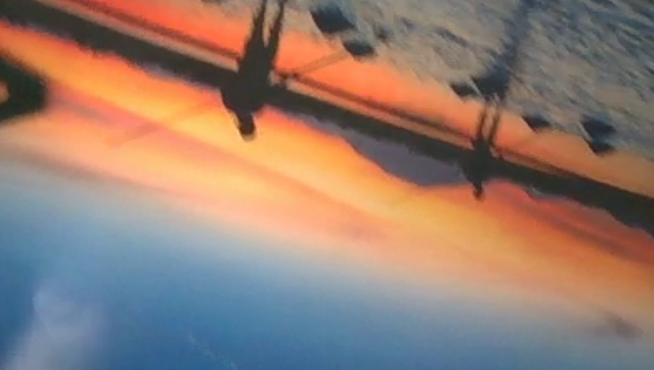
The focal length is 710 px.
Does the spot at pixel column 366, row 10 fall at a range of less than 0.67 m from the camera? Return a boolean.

True

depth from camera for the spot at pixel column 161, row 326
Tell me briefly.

Estimated at 0.294 m.

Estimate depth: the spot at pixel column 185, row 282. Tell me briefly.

About 0.299 m from the camera.

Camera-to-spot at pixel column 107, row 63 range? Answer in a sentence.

The spot at pixel column 107, row 63 sits about 0.305 m away.

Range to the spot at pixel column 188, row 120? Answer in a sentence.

The camera is 0.310 m from the spot at pixel column 188, row 120.

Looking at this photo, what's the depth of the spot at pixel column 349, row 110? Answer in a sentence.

I'd estimate 0.323 m.

